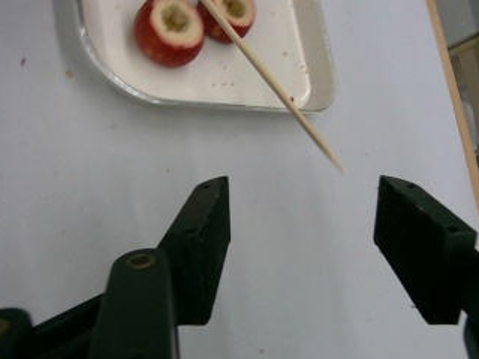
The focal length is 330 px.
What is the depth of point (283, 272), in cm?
18.2
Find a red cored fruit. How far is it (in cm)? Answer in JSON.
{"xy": [168, 24], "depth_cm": 14.3}
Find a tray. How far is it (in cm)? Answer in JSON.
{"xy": [219, 81], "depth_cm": 17.7}
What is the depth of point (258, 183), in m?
0.18
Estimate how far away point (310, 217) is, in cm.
20.4
